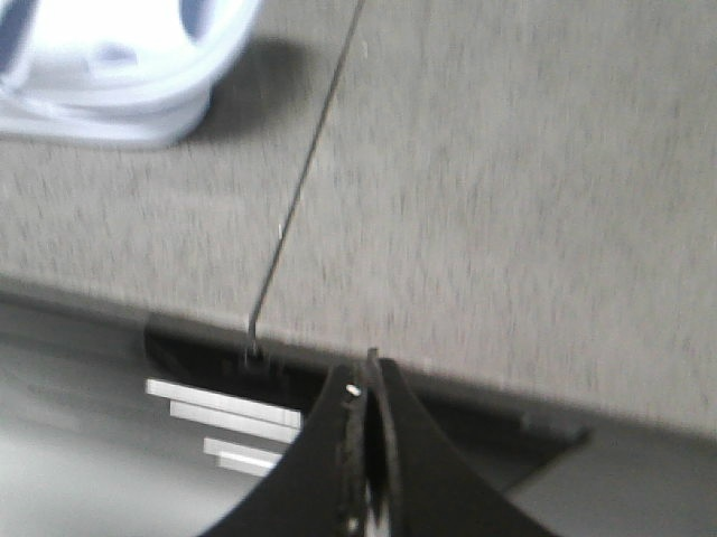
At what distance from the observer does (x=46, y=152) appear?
365 mm

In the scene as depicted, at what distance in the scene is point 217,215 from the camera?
34.2 cm

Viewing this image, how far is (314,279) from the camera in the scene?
31.9cm

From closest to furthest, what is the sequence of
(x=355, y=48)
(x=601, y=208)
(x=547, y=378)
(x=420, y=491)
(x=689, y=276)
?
1. (x=420, y=491)
2. (x=547, y=378)
3. (x=689, y=276)
4. (x=601, y=208)
5. (x=355, y=48)

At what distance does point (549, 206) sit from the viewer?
0.345 metres

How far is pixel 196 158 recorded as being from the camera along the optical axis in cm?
36.4

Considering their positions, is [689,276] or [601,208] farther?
[601,208]

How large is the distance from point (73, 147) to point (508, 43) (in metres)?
0.321

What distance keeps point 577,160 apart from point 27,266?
0.345m

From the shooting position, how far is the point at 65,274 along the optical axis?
32.0 cm

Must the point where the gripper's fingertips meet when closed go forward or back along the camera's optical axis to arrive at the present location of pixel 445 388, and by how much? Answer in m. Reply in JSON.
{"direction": "forward", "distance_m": 0.185}

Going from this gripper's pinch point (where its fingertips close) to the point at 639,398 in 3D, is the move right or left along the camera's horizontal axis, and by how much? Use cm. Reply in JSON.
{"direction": "right", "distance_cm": 14.1}

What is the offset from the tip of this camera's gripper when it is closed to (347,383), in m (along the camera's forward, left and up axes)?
(-0.015, 0.004, 0.008)

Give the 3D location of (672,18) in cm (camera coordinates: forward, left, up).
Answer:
(43.9, -25.1, 18.7)

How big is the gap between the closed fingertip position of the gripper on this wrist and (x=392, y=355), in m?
0.181

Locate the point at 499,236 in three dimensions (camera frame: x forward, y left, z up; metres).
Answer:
(0.333, -0.087, 0.011)

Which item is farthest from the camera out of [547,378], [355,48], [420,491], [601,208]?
[355,48]

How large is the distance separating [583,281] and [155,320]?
0.812 feet

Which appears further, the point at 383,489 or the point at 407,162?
the point at 407,162

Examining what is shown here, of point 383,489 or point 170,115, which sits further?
point 170,115

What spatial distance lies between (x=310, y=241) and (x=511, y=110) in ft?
0.570

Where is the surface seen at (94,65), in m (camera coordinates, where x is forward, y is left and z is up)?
(0.315, 0.148, 0.108)

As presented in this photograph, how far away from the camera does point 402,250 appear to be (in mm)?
329

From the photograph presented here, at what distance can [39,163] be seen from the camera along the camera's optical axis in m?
0.360

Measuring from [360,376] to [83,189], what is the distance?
30.5 centimetres

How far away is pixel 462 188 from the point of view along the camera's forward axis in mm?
352

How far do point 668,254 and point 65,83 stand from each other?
14.41 inches
